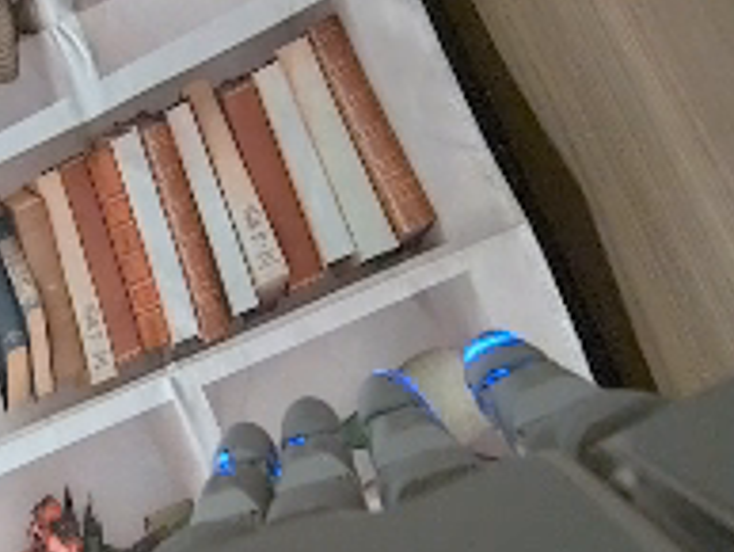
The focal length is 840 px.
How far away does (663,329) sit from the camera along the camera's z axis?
0.458 m

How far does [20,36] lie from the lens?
0.504 m

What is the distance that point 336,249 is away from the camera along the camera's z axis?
47.7cm

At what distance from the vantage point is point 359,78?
502 millimetres

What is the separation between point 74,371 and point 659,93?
30.3 centimetres

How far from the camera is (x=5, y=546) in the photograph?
0.447 m

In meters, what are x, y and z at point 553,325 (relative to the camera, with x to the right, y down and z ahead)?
(0.082, 0.023, 0.469)

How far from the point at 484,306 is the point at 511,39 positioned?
0.423 feet

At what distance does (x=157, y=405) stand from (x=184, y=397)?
1.6 cm

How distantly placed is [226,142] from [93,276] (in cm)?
10.6

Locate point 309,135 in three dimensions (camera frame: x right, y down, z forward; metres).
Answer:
(-0.036, -0.073, 0.496)

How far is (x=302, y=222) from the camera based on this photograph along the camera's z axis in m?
0.483

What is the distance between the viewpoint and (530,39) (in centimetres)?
47.3

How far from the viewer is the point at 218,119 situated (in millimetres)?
500

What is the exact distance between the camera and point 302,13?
510mm

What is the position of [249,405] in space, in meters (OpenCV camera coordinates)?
(-0.065, 0.065, 0.463)
